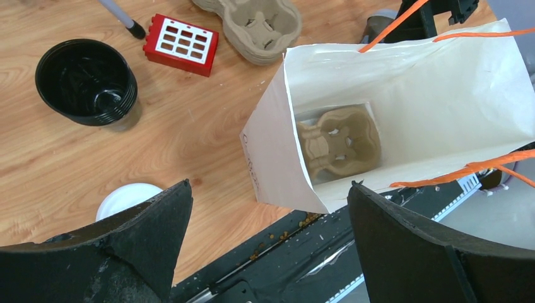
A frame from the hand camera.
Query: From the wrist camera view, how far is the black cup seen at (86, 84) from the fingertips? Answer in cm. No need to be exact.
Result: 32 cm
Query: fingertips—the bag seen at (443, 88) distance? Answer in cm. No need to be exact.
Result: 26 cm
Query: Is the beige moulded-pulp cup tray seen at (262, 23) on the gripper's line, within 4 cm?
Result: no
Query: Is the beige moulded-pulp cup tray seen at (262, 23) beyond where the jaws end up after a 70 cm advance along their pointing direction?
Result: no
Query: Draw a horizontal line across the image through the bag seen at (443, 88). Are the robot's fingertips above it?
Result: no
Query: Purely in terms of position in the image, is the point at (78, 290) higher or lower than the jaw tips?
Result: lower
